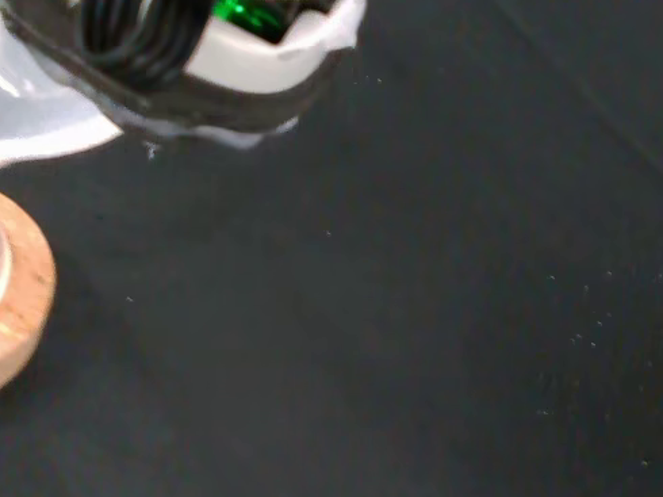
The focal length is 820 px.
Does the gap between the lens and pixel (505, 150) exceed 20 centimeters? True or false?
true

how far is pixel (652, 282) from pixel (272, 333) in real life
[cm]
around 24.1 centimeters

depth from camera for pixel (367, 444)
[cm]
around 33.8 centimeters

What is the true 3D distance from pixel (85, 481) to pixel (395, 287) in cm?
around 16.2 centimeters

